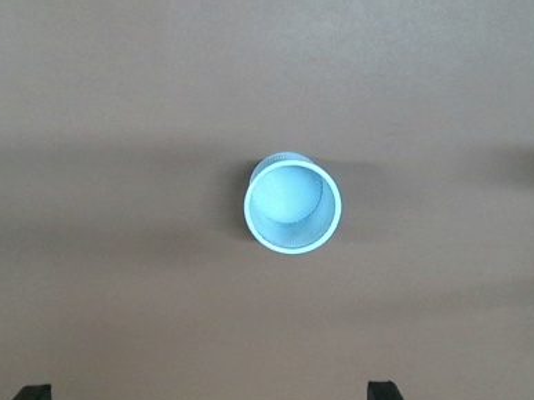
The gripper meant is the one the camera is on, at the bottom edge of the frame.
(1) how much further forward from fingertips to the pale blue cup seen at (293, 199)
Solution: 0.42 metres.
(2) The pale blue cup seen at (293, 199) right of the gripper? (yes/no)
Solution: Yes.
